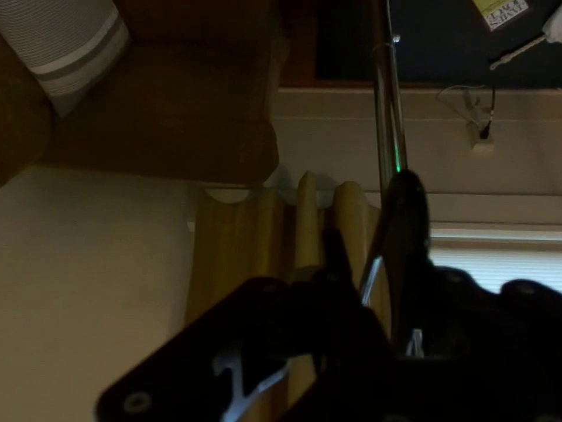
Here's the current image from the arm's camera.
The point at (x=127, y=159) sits 1.2 meters from the camera.
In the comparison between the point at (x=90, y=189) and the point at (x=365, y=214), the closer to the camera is the point at (x=365, y=214).
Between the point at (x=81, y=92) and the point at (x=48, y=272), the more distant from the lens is the point at (x=48, y=272).
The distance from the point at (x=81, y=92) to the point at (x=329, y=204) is 0.8 meters.
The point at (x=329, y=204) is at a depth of 1.3 meters.
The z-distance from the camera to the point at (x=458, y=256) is 1.3 meters.
